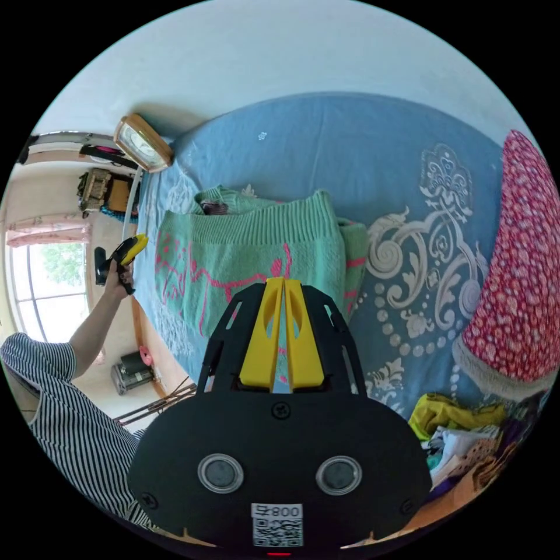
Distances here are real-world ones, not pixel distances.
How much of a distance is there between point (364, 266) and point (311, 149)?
32.2 centimetres

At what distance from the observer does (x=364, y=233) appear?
27.2 centimetres

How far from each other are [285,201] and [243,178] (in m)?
0.187

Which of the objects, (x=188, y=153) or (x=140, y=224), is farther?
(x=140, y=224)

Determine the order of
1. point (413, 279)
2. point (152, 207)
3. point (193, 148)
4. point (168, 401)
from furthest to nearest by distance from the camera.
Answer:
point (168, 401), point (152, 207), point (193, 148), point (413, 279)

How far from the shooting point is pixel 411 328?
0.895 ft

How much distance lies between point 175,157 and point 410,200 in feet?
3.767

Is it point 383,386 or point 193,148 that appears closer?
point 383,386

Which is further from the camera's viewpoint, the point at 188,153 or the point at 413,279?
the point at 188,153

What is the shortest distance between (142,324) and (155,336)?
3.648ft

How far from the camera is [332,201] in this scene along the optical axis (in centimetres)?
32.7

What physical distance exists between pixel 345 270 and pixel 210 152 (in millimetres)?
714

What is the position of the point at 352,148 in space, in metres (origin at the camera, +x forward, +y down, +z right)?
(0.283, -0.317, 0.165)

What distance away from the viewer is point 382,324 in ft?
0.998

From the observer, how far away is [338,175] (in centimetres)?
31.2

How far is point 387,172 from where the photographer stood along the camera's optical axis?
0.848 ft

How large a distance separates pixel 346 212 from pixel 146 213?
137.7cm

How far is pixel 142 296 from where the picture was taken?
3.398ft

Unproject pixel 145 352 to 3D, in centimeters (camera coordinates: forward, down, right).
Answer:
(353.8, 198.8, -401.5)

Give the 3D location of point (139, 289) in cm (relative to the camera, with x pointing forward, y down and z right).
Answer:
(105.9, 4.1, -119.5)

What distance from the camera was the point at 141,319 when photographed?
11.465ft

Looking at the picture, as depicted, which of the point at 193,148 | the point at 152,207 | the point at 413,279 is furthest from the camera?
the point at 152,207

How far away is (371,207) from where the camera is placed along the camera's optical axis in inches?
11.44
